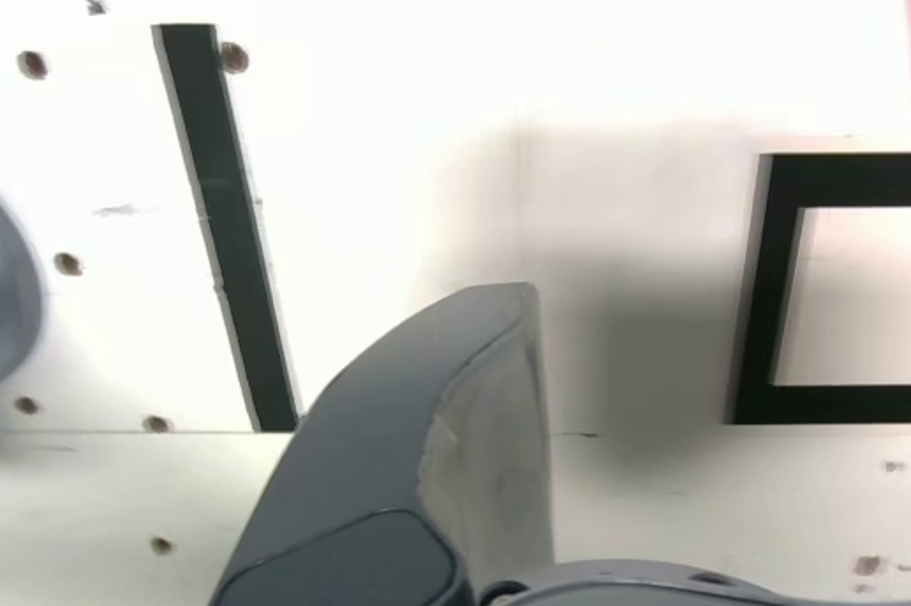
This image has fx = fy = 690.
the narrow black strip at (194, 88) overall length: 14.8 cm
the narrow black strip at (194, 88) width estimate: 1.8 cm
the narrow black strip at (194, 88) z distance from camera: 21.7 cm
